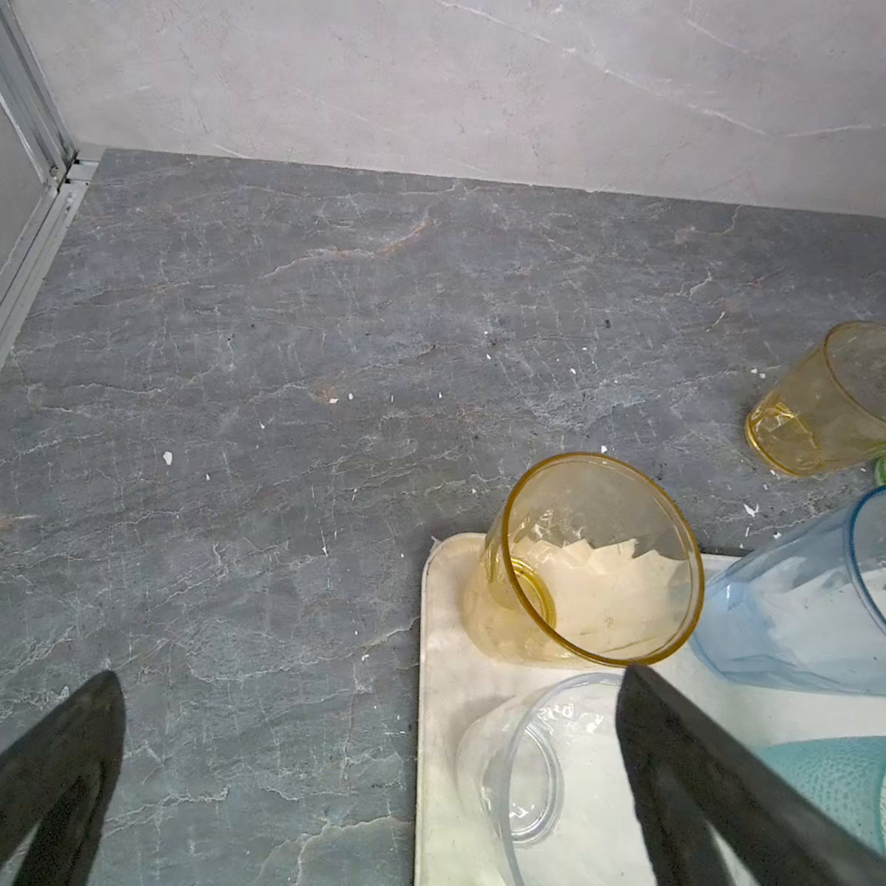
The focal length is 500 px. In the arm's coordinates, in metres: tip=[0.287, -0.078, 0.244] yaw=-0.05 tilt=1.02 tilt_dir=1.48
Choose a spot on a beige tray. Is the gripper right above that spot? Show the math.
Beige tray: at (469, 681)
Where the gripper would land: (349, 734)
Error right in the picture ~ 0.074 m
Error up in the picture ~ 0.027 m
Picture right, in the arm's axes = (cos(yaw), sin(yaw)) = (cos(-0.05), sin(-0.05)) = (0.999, -0.050)
Picture up, in the arm's axes = (-sin(yaw), cos(yaw)) = (0.050, 0.999)
Move = error right * picture right + error up * picture up = 0.074 * (0.999, -0.050) + 0.027 * (0.050, 0.999) = (0.075, 0.023) m
New position = tip + move = (0.287, -0.078) + (0.075, 0.023) = (0.362, -0.055) m
Length of the move = sqrt(0.075**2 + 0.023**2) = 0.078 m
Lined up (within 0.02 m)? 0.078 >= 0.02, so no
